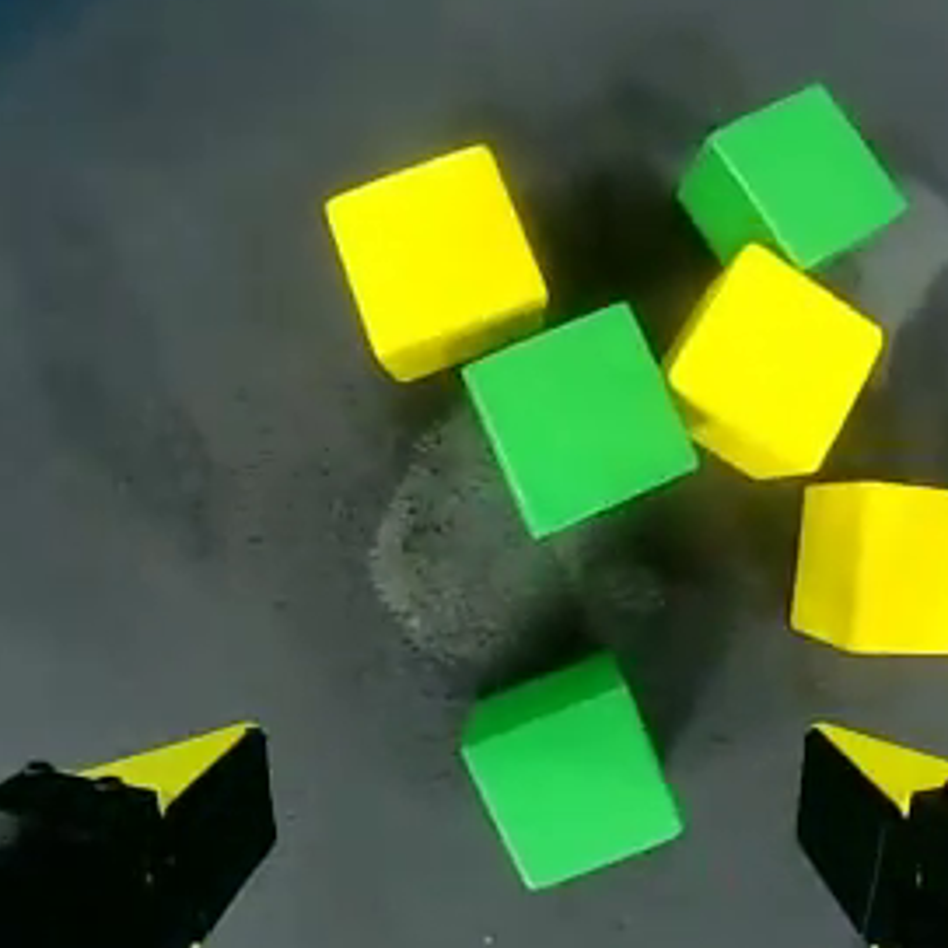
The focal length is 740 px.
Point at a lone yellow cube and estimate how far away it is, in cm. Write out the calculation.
Pixel: (439, 260)
Opposite edges: (351, 297), (528, 230)
Apparent span = sqrt((528 - 351)^2 + (297 - 230)^2) = 189 px
True span: about 3.1 cm
Distance from the camera = focal length * true span / apparent span = 740 * 3.1 / 189 = 12.1 cm
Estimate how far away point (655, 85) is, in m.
0.145
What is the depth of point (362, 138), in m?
0.142
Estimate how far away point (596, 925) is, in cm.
14.1
